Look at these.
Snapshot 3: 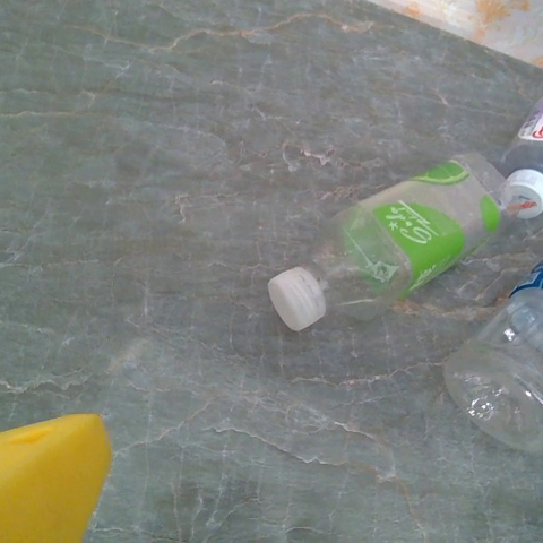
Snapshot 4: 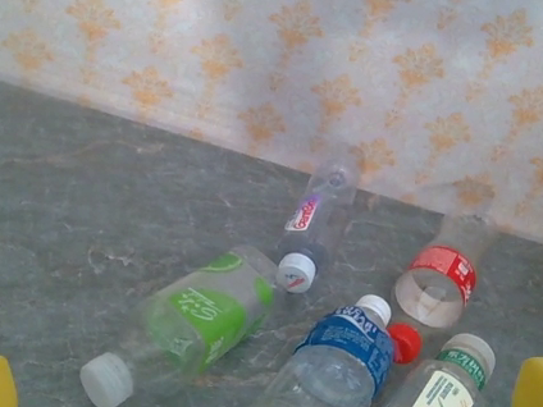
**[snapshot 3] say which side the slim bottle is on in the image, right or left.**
right

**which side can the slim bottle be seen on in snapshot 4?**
left

